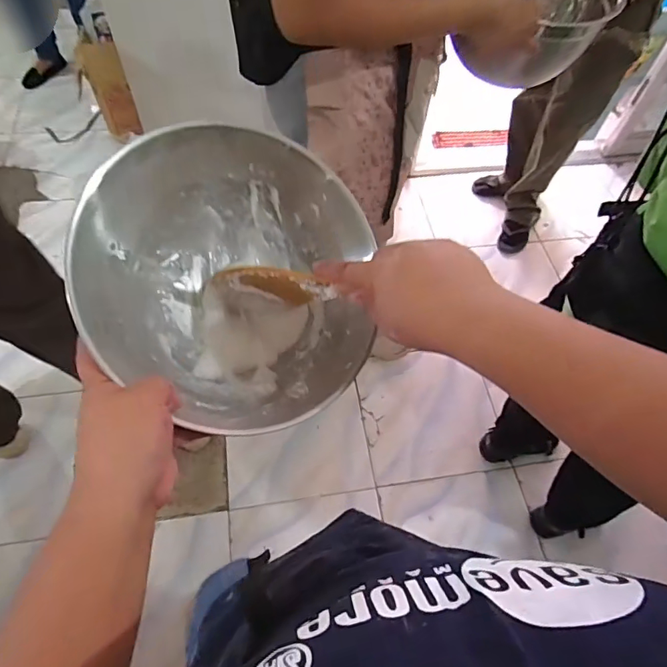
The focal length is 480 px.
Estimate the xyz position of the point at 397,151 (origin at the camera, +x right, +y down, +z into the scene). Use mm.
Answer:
(113, -320, 840)

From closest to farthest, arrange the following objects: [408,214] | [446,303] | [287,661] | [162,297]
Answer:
1. [287,661]
2. [446,303]
3. [162,297]
4. [408,214]

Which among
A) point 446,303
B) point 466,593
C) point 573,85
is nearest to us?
point 466,593

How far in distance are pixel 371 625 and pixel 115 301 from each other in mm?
298

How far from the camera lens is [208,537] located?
1.207 m

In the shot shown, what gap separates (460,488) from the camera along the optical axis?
4.185 ft

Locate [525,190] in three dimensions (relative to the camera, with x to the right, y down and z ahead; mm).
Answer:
(675, -501, 1682)

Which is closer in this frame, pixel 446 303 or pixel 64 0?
pixel 446 303

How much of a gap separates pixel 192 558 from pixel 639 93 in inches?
86.32

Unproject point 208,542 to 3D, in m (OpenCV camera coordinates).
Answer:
(-0.314, 0.525, 1.204)

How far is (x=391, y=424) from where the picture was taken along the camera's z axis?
4.542 feet

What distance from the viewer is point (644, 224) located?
2.133 feet

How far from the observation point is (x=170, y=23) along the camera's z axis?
44.29 inches

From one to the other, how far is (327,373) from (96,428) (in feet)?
0.644

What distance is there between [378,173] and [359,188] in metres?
0.043

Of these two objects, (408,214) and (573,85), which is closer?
(573,85)

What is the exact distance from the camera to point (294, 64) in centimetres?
72.5

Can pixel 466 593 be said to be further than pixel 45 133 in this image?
No

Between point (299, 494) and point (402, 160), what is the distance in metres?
0.873

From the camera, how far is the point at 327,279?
39.5 centimetres

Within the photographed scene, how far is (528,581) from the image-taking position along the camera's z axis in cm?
21.0

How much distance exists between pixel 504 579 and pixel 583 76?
1.441 metres

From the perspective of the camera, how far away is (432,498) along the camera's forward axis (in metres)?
1.274
